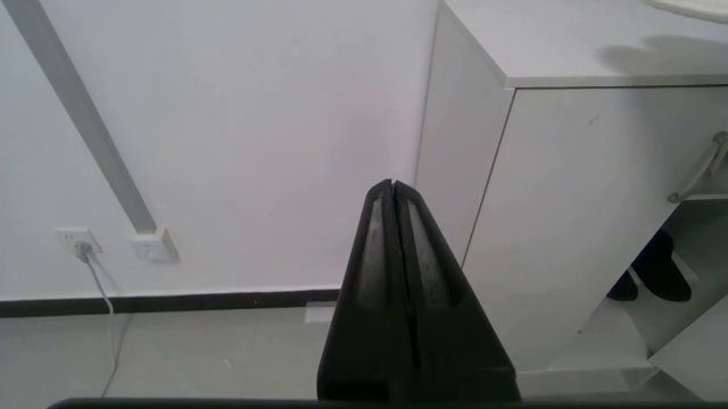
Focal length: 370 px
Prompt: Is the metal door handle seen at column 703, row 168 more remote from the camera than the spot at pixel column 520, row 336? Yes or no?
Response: no

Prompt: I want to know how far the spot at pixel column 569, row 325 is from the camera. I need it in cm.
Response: ~71.2 cm

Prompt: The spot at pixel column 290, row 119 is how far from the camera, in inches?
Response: ~28.1 in

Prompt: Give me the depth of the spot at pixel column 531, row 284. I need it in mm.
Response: ~593 mm

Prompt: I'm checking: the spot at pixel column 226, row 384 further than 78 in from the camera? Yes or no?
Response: no

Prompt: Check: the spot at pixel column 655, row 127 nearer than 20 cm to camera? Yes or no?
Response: no

